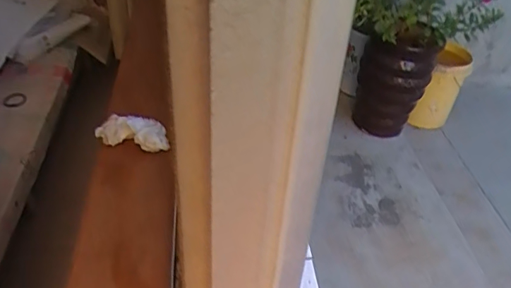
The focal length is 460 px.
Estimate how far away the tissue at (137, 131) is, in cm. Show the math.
Opposite edges: (94, 131), (169, 143)
Physical size: about 10.5 cm
Size in pixels = sqrt((169 - 94)^2 + (143 - 131)^2) = 76 px
Distance from the camera = focal length * physical size / size in pixels = 460 * 10.5 / 76 = 63.6 cm
